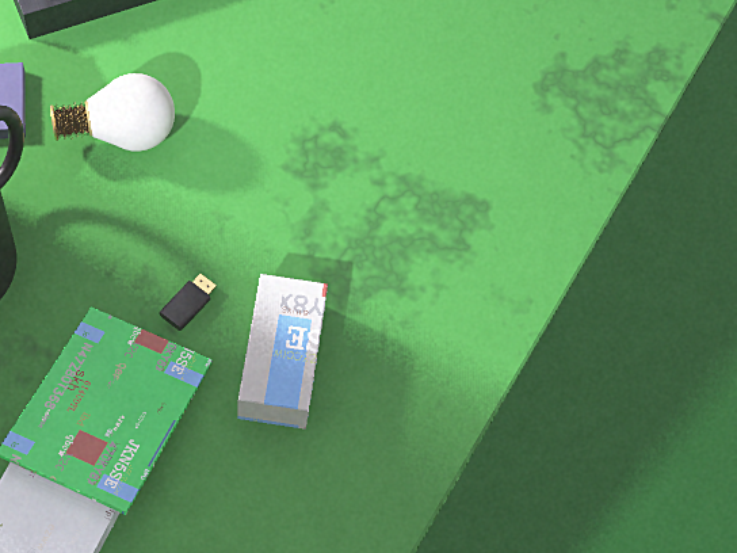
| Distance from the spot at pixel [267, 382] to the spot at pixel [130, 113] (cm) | 21.3 |
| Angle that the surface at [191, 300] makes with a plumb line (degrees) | 88 |
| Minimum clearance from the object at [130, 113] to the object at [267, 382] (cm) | 12.8 |
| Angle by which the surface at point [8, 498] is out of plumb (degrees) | 90 |
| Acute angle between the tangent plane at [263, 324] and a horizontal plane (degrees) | 0 |
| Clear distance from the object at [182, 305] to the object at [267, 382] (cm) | 3.0 |
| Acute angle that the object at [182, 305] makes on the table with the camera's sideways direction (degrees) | 52 |
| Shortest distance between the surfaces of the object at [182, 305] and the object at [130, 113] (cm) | 9.9 |
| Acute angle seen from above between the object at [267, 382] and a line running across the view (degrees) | 83 |
